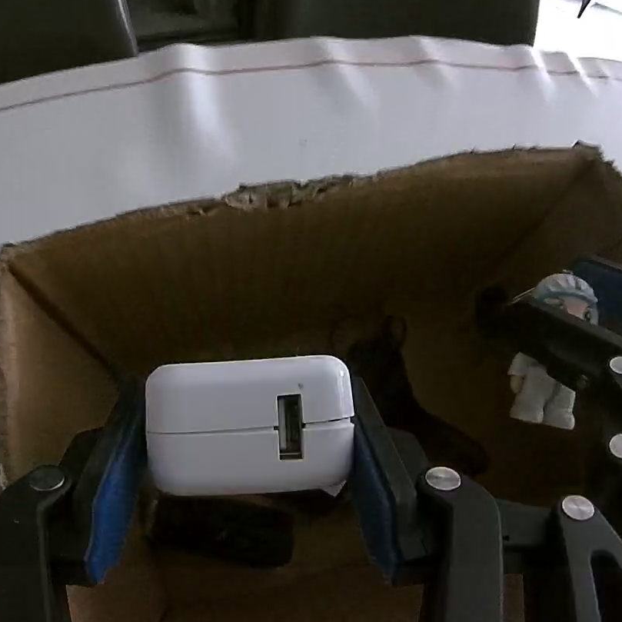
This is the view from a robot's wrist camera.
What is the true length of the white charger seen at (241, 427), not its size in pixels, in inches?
1.6in
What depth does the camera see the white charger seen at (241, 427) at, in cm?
8.5cm
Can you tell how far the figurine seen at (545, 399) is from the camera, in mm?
120mm
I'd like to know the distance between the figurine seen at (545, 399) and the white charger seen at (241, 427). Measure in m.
0.100m
